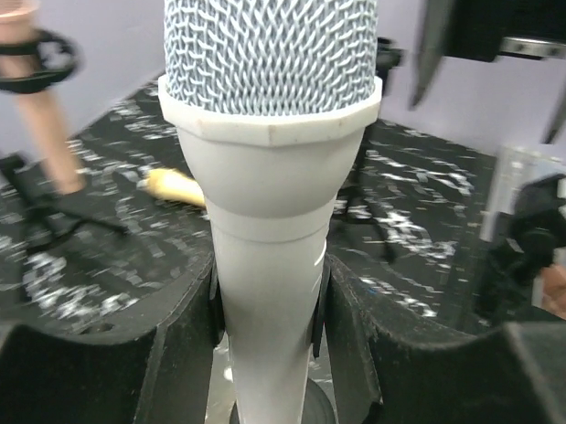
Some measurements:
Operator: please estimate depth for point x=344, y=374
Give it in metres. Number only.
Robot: 0.101
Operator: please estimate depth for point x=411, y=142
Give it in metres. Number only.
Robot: 0.703
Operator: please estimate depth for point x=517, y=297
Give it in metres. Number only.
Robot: 0.493
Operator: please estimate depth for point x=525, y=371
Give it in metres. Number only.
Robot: 0.034
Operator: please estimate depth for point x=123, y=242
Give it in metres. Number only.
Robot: 0.531
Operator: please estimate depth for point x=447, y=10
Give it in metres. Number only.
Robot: 0.233
